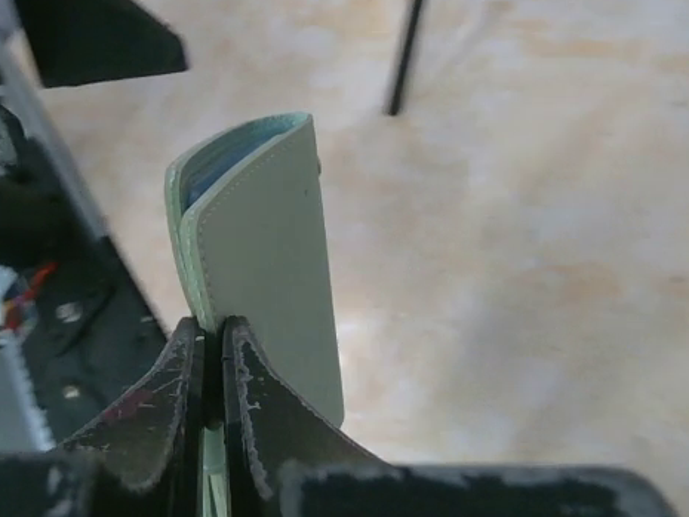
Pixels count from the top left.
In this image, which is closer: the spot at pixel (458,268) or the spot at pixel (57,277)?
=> spot at pixel (458,268)
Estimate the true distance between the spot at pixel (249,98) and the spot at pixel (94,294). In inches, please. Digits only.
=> 6.5
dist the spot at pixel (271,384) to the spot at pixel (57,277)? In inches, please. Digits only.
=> 15.2
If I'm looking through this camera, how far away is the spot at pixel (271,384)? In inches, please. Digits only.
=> 4.0
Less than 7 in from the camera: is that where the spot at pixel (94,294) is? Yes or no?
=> No
